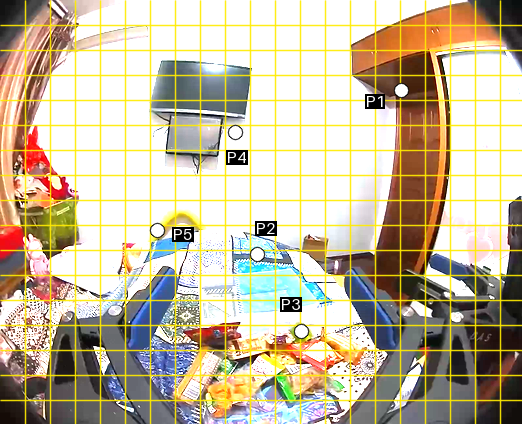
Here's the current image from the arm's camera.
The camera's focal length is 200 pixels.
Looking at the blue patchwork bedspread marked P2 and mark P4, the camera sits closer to the blue patchwork bedspread marked P2.
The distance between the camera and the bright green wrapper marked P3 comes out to 0.4 m.
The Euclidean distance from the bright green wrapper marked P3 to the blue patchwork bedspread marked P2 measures 0.4 m.
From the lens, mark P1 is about 1.5 m away.
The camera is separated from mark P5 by 1.4 m.
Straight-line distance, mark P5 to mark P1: 2.8 m.
